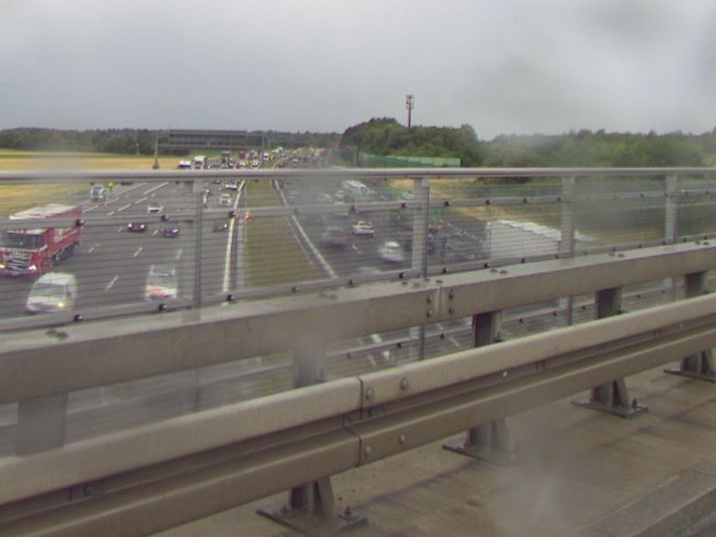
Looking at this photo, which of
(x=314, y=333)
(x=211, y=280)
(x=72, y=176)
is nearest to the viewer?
(x=72, y=176)

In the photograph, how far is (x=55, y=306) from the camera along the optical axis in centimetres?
4682

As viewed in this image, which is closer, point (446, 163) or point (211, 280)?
point (211, 280)

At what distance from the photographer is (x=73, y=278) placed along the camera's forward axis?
4988 centimetres

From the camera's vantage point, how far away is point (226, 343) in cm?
4626

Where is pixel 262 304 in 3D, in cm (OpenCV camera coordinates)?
(-488, 181, 5171)

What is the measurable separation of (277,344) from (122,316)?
36.2ft

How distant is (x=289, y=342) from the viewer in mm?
43168

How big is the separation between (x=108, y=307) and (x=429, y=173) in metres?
48.4

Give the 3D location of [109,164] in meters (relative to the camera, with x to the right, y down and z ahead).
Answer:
(-1.08, -0.43, 4.30)

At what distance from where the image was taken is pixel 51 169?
3.95 metres

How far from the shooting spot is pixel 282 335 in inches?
1753

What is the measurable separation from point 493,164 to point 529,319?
1191 mm

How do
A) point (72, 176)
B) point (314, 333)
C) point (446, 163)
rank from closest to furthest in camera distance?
point (72, 176)
point (446, 163)
point (314, 333)

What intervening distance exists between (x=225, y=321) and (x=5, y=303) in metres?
11.8

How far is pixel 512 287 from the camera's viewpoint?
4932mm

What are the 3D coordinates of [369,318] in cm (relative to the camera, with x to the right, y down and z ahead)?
(39, 243, 5288)

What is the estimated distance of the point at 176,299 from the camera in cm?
5359

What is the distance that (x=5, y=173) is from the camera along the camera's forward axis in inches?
149

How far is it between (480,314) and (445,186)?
46521 millimetres

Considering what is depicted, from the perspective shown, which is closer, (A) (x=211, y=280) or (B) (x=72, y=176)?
(B) (x=72, y=176)

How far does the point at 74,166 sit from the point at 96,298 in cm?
5269
